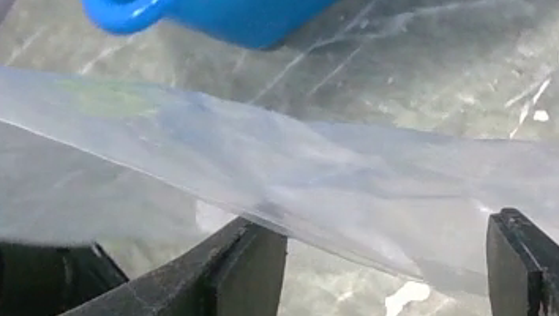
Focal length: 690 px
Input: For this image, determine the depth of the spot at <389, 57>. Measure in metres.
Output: 0.450 m
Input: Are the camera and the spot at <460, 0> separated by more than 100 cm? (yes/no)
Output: no
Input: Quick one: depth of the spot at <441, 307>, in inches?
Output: 15.2 in
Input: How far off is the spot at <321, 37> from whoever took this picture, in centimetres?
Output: 48.7 cm
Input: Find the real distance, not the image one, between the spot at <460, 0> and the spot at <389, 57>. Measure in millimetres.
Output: 60 mm
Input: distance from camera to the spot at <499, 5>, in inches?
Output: 16.2 in
